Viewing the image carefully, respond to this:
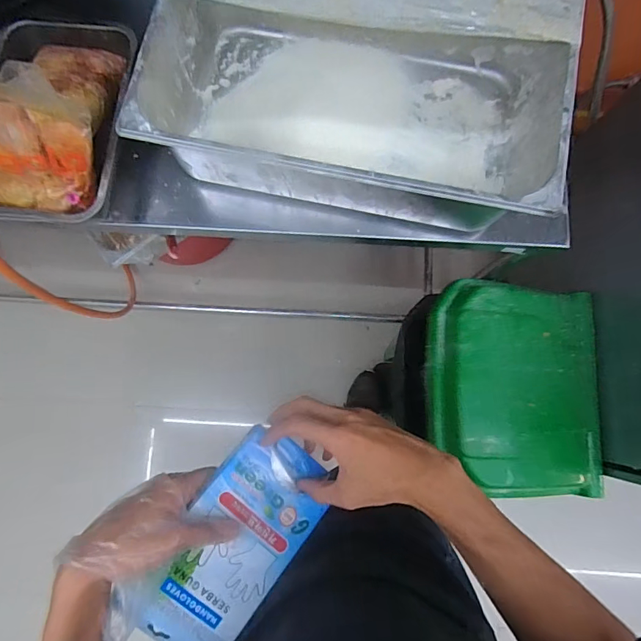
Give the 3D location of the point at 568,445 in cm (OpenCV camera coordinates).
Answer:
(46.1, 23.3, 80.7)

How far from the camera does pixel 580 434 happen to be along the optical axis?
830 mm

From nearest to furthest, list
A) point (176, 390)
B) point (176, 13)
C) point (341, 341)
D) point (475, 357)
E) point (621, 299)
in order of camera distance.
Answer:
point (176, 13) → point (475, 357) → point (621, 299) → point (341, 341) → point (176, 390)

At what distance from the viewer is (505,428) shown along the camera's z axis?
757mm

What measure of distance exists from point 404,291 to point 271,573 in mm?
1241

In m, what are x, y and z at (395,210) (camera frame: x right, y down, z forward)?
(0.104, -0.154, 0.601)

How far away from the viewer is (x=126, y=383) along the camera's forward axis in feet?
7.07

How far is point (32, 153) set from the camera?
0.53 meters

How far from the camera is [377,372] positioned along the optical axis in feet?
4.38

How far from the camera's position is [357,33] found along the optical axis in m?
0.69

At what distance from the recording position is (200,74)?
665 millimetres

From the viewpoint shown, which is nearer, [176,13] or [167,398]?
[176,13]

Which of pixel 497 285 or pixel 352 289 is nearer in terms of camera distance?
pixel 497 285

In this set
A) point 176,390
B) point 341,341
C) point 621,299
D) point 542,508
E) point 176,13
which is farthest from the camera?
point 176,390

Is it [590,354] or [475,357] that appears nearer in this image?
[475,357]

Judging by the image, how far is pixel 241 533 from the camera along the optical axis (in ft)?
1.32

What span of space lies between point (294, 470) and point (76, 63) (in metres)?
0.64

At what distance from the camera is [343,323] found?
1.60m

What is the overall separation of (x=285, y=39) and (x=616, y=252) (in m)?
0.73

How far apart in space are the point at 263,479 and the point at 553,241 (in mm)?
552

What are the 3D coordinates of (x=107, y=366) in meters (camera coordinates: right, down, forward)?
(-1.113, 0.240, 2.199)

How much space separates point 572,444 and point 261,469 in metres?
0.66

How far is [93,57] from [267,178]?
33.6 centimetres
